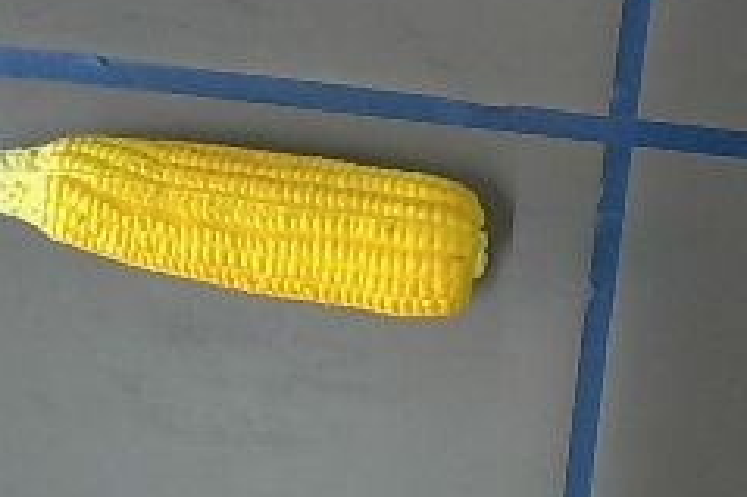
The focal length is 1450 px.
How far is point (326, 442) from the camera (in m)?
0.54
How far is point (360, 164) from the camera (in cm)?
52.9
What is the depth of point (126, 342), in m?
0.54
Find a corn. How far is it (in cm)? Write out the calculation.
Location: (382, 242)
Endpoints: (211, 283), (233, 147)
Size in pixels = √((233 - 211)² + (283 - 147)²) = 138 px
Actual size ≈ 4.7 cm
Depth = focal length · actual size / size in pixels = 1450 · 4.7 / 138 = 49.4 cm
